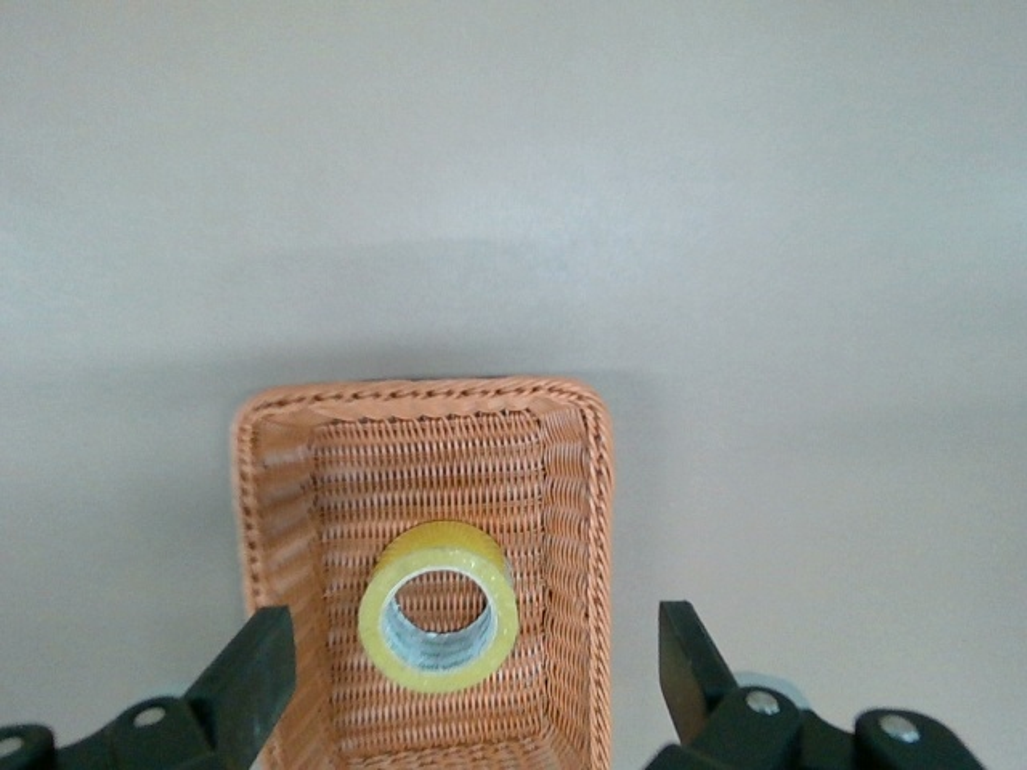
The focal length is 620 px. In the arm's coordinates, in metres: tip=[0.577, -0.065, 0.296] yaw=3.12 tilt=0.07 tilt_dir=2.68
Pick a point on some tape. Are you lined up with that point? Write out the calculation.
Tape: at (426, 661)
Where the gripper would land: (473, 413)
Gap right in the picture ~ -0.039 m
Gap up in the picture ~ -0.178 m
Picture right, in the arm's axes = (cos(yaw), sin(yaw)) = (cos(3.12), sin(3.12)) = (-1.000, 0.022)
Picture up, in the arm's axes = (-sin(yaw), cos(yaw)) = (-0.022, -1.000)
Move = gap right * picture right + gap up * picture up = -0.039 * (-1.000, 0.022) + (-0.178) * (-0.022, -1.000) = (0.043, 0.177) m
Goal = tip + move = (0.577, -0.065) + (0.043, 0.177) = (0.620, 0.112) m
Distance to move = sqrt(0.043**2 + 0.177**2) = 0.182 m
Lined up (within 0.02 m)? 0.182 >= 0.02, so no
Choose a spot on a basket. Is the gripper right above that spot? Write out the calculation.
Basket: at (347, 464)
Where the gripper would land: (473, 413)
Gap right in the picture ~ -0.093 m
Gap up in the picture ~ -0.036 m
Picture right, in the arm's axes = (cos(yaw), sin(yaw)) = (cos(3.12), sin(3.12)) = (-1.000, 0.022)
Picture up, in the arm's axes = (-sin(yaw), cos(yaw)) = (-0.022, -1.000)
Move = gap right * picture right + gap up * picture up = -0.093 * (-1.000, 0.022) + (-0.036) * (-0.022, -1.000) = (0.094, 0.034) m
Goal = tip + move = (0.577, -0.065) + (0.094, 0.034) = (0.671, -0.031) m
Distance to move = sqrt(0.094**2 + 0.034**2) = 0.100 m
Lined up (within 0.02 m)? 0.100 >= 0.02, so no
